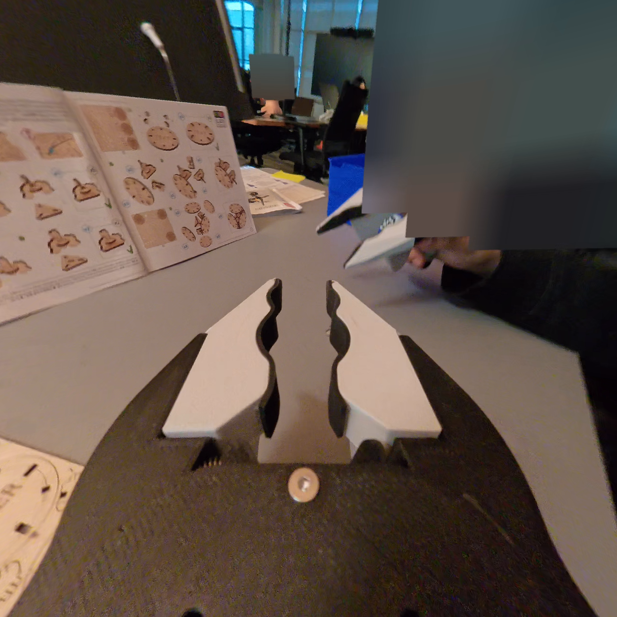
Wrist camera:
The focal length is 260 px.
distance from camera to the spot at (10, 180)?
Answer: 21.2 cm
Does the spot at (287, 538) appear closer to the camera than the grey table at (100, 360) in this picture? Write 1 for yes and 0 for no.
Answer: 1
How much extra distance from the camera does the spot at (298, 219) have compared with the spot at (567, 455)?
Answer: 29.9 cm
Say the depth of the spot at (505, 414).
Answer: 21.9 cm
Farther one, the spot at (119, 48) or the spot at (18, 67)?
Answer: the spot at (119, 48)
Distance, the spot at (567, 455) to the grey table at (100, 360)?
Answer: 37.0 cm
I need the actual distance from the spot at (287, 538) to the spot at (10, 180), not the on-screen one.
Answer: 32.6 cm
